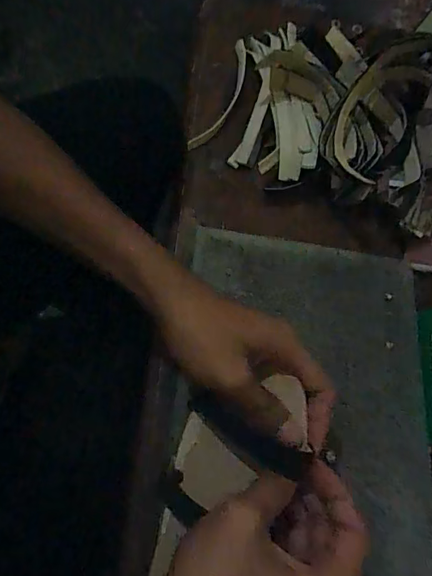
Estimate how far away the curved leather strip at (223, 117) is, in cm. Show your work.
Edges: (243, 40), (189, 151)
True size ≈ 13.3 cm
Size in the image = √((243 - 189)² + (151 - 40)²) = 123 px
Focal length ≈ 420 px
Distance = focal length · true size / size in the image = 420 · 13.3 / 123 = 45.4 cm
